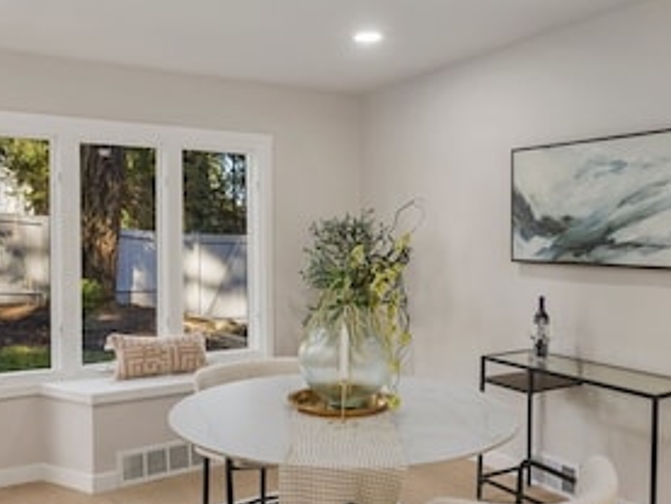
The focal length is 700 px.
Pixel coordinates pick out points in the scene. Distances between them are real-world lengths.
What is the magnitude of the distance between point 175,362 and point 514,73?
2.64 meters

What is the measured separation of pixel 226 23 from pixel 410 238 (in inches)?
75.3

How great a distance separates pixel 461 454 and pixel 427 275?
2.60 m

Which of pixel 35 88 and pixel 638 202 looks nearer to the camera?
pixel 638 202

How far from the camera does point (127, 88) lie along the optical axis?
434cm

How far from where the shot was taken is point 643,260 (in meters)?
3.06

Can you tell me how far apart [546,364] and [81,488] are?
2575 mm

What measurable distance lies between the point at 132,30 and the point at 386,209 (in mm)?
2069

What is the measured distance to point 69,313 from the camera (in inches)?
167

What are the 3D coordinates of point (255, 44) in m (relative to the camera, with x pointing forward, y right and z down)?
(3.84, -0.42, -1.14)

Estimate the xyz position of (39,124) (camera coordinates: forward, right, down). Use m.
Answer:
(4.10, -1.68, -0.73)

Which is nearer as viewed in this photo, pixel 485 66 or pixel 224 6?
pixel 224 6

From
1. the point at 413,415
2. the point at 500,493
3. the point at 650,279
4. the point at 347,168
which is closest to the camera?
the point at 413,415

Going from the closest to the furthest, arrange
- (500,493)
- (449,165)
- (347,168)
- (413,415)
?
(413,415)
(500,493)
(449,165)
(347,168)

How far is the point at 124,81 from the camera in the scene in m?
4.33

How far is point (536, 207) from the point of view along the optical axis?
11.9 feet

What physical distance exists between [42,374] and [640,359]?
329cm

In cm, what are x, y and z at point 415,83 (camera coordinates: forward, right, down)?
(459, 55, -112)

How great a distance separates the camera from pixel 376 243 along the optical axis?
15.9 ft

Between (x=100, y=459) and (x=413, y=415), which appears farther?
(x=100, y=459)

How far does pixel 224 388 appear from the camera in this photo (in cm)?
278

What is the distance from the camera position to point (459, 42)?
377cm

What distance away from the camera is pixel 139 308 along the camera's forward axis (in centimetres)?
448
